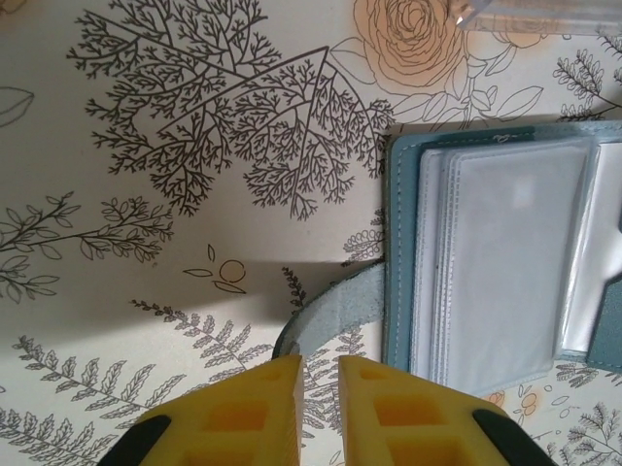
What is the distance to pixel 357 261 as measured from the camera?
12.5 cm

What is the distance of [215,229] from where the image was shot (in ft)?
0.35

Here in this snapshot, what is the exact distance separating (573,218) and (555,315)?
40 millimetres

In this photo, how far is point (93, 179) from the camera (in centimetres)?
9.2

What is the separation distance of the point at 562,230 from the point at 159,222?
138 millimetres

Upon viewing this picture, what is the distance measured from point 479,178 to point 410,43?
1.80 inches

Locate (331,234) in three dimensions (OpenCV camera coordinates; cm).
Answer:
(0.5, 0.0, 11.9)

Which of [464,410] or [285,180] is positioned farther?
[285,180]

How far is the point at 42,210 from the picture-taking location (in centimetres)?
9.0

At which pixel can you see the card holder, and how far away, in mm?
[400, 252], 122 mm

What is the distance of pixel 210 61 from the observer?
9.4cm

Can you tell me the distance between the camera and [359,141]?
0.370ft

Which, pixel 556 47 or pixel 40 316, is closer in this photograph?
pixel 40 316

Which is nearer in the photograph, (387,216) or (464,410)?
(464,410)

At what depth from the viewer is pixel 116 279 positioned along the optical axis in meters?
0.10

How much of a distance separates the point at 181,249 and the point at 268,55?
2.24 inches

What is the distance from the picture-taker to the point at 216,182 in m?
0.10

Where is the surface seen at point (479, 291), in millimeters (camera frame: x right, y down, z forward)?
(58, 21, 133)
